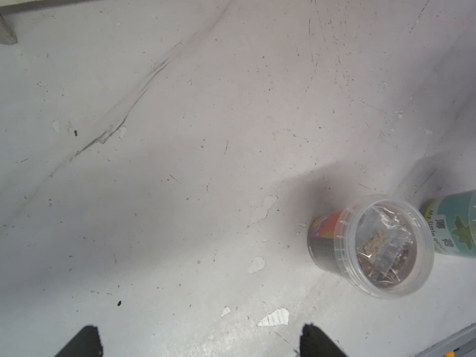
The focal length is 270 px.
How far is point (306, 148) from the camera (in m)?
0.26
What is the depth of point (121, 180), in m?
0.23
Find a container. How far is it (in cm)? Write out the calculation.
Pixel: (369, 242)
Opposite edges: (352, 282), (398, 199)
Apparent size = √((398 − 352)² + (282 − 199)²) = 95 px
True size ≈ 6.7 cm
Depth = focal length × true size ÷ apparent size = 270 × 6.7 ÷ 95 = 19.0 cm
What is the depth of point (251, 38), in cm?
26.8
